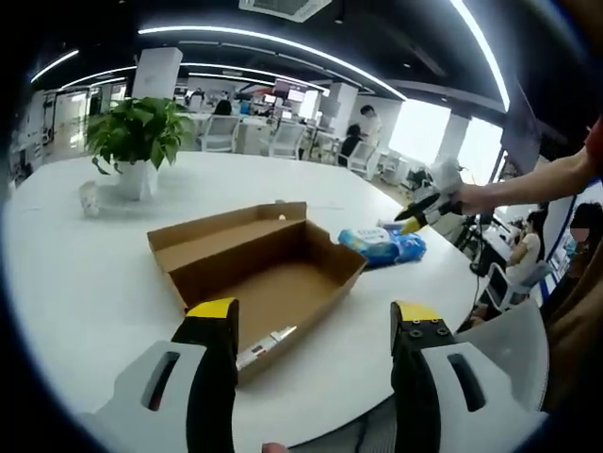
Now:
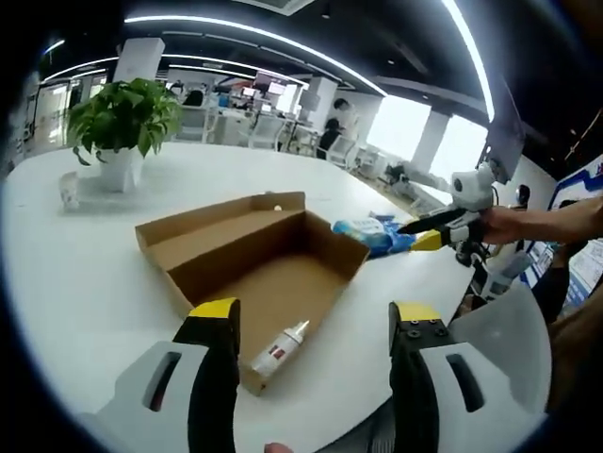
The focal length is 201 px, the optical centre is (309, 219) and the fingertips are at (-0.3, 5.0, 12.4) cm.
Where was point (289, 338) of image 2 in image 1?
[273, 340]
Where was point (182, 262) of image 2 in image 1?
[183, 266]
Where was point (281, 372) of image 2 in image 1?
[266, 369]
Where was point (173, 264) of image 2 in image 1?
[175, 268]
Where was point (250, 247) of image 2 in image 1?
[251, 254]
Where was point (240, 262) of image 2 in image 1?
[240, 268]
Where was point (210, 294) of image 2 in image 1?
[211, 296]
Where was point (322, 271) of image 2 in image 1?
[320, 278]
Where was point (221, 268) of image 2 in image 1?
[222, 272]
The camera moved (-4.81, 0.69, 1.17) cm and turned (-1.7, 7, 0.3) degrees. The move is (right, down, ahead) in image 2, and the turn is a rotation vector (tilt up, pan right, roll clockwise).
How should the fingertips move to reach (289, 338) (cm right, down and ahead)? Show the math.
In image 1: (273, 340)
Lens distortion: noticeable, but triangulation still works here
With the camera's turn undone = (273, 340) rotated by (1.7, -7, -0.3) degrees = (248, 336)
Shift in x = 248 - 289 = -41 px
Pixels from centre = 248 - 309 = -61 px
Depth = (focal length * move right - pixels from centre * move ahead) / shift = (201 * (-4.81) - (-61) * 1.17) / (-41) = (-966.81 - (-71.37)) / (-41) = -895.44 / (-41) = 21.8 cm
Right of the camera ≈ -2.6 cm
Down from the camera ≈ 14.9 cm
From the fingertips = (right, down, depth) - fingertips = (-2.6, 14.9, 21.8) - (-0.3, 5.0, 12.4) = (-2.3, 9.9, 9.4) cm
If I closed now, would that point be between the fingertips? no
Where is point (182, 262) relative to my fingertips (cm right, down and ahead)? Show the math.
In image 1: (183, 266)
Lens distortion: too large to triangulate
Depth ≈ 18.9 cm
Right of the camera ≈ -14.4 cm
Down from the camera ≈ 4.9 cm
From the fingertips = (right, down, depth) - fingertips = (-14.4, 4.9, 18.9) - (-0.3, 5.0, 12.4) = (-14.1, -0.1, 6.5) cm
If I closed now, would that point be between the fingertips? no
